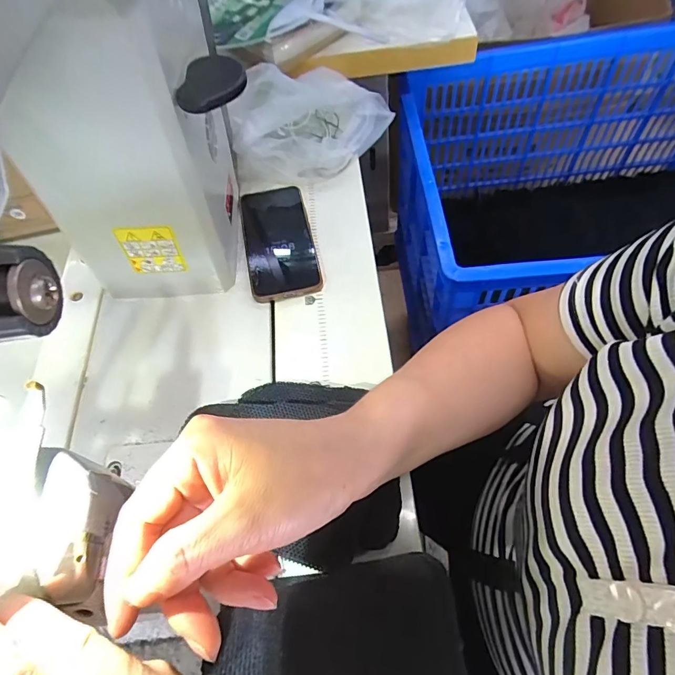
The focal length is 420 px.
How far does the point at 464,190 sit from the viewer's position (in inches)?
36.32

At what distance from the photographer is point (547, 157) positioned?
89.9 cm

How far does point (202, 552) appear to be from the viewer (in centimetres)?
16.2

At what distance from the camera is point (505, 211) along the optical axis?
0.903 meters

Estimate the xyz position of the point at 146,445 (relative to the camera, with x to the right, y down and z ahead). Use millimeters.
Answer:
(-166, 94, 368)

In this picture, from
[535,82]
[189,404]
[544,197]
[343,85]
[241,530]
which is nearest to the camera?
[241,530]

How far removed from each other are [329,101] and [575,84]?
534 millimetres

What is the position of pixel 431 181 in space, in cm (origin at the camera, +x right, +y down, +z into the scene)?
(12.8, -21.1, 57.3)

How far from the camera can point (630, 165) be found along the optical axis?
36.04 inches

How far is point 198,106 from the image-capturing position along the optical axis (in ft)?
0.924

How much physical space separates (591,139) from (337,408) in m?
0.870

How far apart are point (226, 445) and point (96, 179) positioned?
25.1 cm

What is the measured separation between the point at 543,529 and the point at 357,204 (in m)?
0.396

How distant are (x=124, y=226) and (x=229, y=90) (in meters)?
0.149

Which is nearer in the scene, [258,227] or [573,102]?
[258,227]

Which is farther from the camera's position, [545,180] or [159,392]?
[545,180]

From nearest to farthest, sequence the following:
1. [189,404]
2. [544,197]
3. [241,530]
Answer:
[241,530]
[189,404]
[544,197]

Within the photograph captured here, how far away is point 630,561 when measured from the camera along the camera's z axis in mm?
191

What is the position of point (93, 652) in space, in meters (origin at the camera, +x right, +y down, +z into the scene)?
(-0.084, 0.109, 0.146)

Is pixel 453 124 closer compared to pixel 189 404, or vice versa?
pixel 189 404

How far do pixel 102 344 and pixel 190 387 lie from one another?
10.5 cm

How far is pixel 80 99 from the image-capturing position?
0.266 meters

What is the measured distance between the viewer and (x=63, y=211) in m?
0.339
